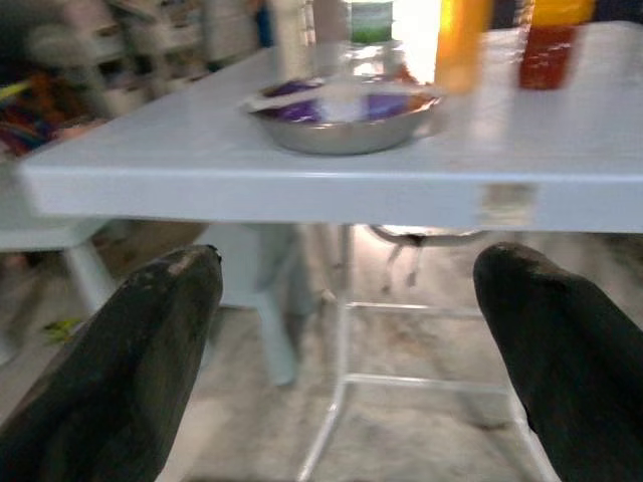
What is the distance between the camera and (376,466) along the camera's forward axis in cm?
82.2

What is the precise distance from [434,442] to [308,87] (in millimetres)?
782

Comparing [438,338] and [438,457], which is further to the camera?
[438,338]

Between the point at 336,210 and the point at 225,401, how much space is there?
818 mm

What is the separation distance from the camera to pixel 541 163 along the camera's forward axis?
0.276 meters

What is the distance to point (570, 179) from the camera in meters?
0.255

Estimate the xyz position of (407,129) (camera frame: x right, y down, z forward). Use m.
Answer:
(0.059, -0.082, 0.303)

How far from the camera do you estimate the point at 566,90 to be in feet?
1.407

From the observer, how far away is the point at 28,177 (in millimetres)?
331

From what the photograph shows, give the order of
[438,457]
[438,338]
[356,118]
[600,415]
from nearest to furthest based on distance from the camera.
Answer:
[600,415]
[356,118]
[438,457]
[438,338]

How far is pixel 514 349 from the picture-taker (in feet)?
0.274

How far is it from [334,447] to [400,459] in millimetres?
138

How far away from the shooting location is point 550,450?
73 mm

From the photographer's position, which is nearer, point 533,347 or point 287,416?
point 533,347

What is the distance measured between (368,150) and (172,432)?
0.839 feet

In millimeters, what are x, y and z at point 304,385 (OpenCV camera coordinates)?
(-54, 350, 986)

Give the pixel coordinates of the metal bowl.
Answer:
[347, 121]

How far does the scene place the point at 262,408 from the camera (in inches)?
37.05
